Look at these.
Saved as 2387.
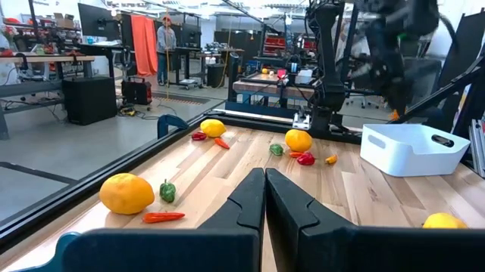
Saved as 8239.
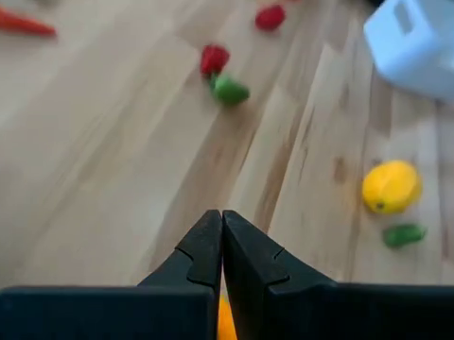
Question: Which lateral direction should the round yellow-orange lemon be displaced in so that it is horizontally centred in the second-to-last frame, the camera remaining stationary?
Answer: right

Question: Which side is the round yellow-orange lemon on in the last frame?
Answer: right

